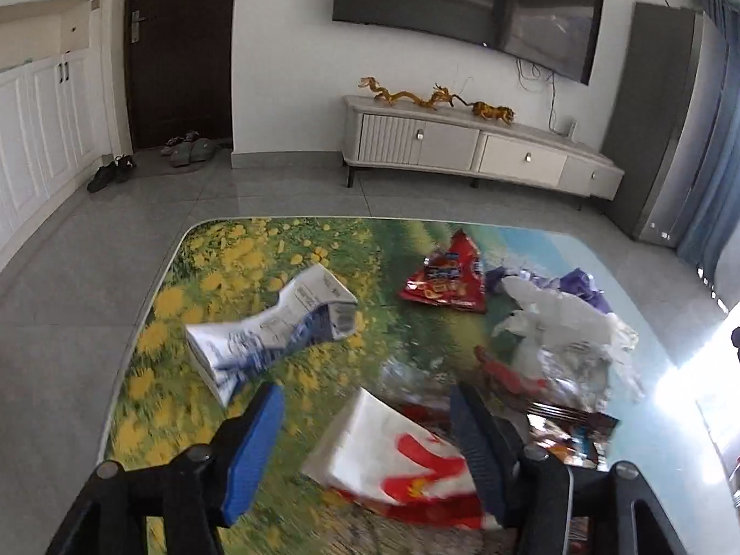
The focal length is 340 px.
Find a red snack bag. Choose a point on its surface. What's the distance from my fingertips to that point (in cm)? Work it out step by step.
Where the fingertips would meet: at (366, 386), depth ≈ 13.1 cm
Red snack bag: at (446, 278), depth ≈ 30.9 cm
Ahead = object depth − fingertip depth = 30.9 − 13.1 = 17.8 cm
Right of the fingertips ≈ 7.4 cm
Down from the fingertips ≈ -5.4 cm
Straight-line distance = √(ahead² + right² + down²) = √(17.8² + 7.4² + (-5.4)²) = 20.0 cm
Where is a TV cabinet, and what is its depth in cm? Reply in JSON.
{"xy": [481, 150], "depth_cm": 149.5}
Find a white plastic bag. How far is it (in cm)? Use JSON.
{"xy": [563, 324], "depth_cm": 23.2}
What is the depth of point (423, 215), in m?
1.42
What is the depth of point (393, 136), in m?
1.40
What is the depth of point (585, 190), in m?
1.71
